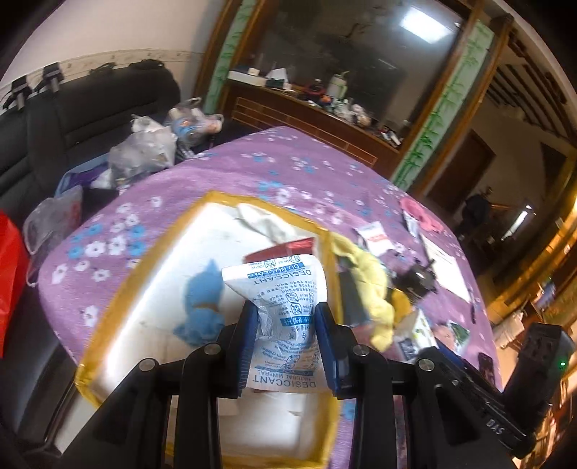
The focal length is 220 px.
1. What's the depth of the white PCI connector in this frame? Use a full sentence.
I don't see any white PCI connector in this image.
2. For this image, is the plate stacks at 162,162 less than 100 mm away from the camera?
I can't find the plate stacks in this picture.
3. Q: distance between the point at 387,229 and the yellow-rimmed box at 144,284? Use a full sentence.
A string stretched from the point at 387,229 to the yellow-rimmed box at 144,284 would measure 508 mm.
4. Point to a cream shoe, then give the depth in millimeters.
This photo doesn't show any cream shoe.
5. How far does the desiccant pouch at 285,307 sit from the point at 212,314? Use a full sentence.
A straight line from the point at 212,314 to the desiccant pouch at 285,307 would be 96 mm long.
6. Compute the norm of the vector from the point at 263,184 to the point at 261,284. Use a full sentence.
A straight line from the point at 263,184 to the point at 261,284 would be 294 mm long.
